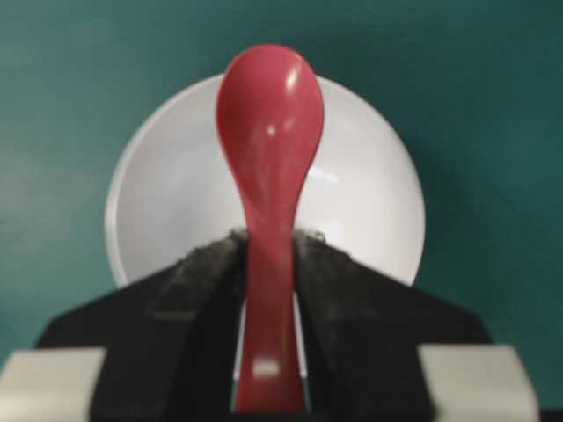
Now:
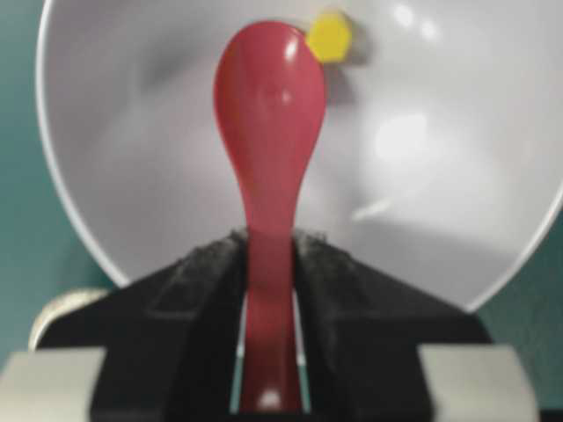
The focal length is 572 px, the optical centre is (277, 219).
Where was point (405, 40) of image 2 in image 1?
[335, 193]
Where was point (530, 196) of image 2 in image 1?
[404, 265]
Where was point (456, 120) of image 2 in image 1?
[368, 237]
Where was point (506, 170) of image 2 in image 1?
[393, 256]
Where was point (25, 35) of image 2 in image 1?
[96, 194]
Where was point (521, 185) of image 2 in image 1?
[400, 261]
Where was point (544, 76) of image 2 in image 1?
[407, 199]
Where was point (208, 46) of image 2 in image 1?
[213, 196]
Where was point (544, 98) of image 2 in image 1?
[408, 211]
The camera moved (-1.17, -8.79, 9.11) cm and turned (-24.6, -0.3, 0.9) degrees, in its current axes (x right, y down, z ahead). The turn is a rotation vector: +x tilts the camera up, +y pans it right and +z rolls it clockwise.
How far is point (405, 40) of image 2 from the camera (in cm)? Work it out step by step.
Same point in image 1: (335, 193)
Lens distortion: small
Without the rotation = (335, 193) rotated by (24.6, 0.3, -0.9) degrees = (343, -76)
Disparity in y = -76 - 40 = -116 px
Pixels from centre = -76 - 219 = -295 px
Depth = (focal length * move down - pixels from centre * move ahead) / disparity = (572 * (-8.79) - (-295) * 9.11) / (-116) = (-5027.88 - (-2687.45)) / (-116) = -2340.43 / (-116) = 20.2 cm
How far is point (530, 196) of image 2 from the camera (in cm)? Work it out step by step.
Same point in image 1: (404, 265)
Lens distortion: small
Without the rotation = (404, 265) rotated by (24.6, 0.3, -0.9) degrees = (414, 8)
Disparity in y = 8 - 196 = -188 px
Pixels from centre = 8 - 219 = -211 px
Depth = (focal length * move down - pixels from centre * move ahead) / disparity = (572 * (-8.79) - (-211) * 9.11) / (-188) = (-5027.88 - (-1922.21)) / (-188) = -3105.67 / (-188) = 16.5 cm
